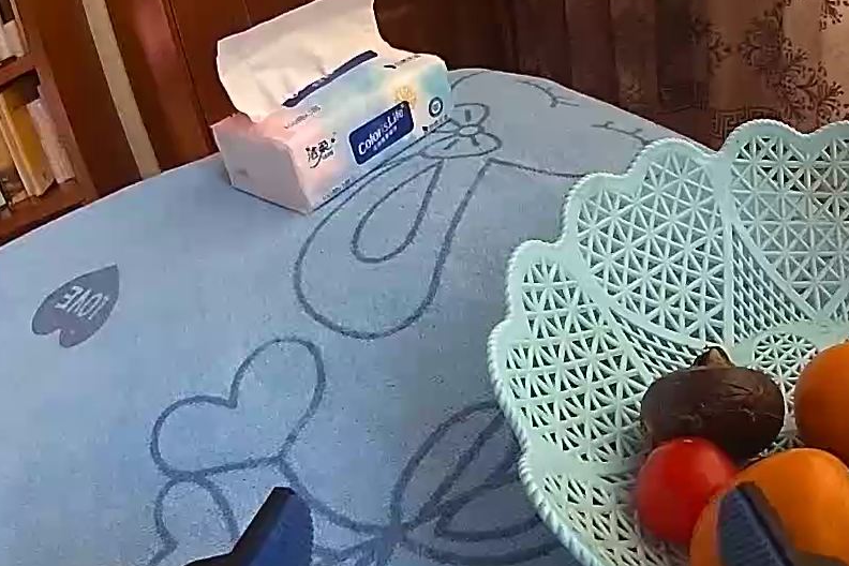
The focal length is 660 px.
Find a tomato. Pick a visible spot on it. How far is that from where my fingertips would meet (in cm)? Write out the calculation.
Where the fingertips would meet: at (513, 490), depth ≈ 13.1 cm
Tomato: at (684, 471), depth ≈ 14.8 cm
Forward = object depth − fingertip depth = 14.8 − 13.1 = 1.7 cm
Right of the fingertips ≈ 4.0 cm
Down from the fingertips ≈ 0.1 cm
Distance = √(forward² + right² + down²) = √(1.7² + 4.0² + 0.1²) = 4.3 cm
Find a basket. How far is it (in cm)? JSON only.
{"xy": [786, 243], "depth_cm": 24.2}
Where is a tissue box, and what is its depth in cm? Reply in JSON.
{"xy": [339, 127], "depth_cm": 34.7}
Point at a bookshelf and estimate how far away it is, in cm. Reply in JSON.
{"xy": [59, 59], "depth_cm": 88.0}
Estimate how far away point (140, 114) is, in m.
1.142
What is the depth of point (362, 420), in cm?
22.3
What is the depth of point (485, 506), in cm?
19.2
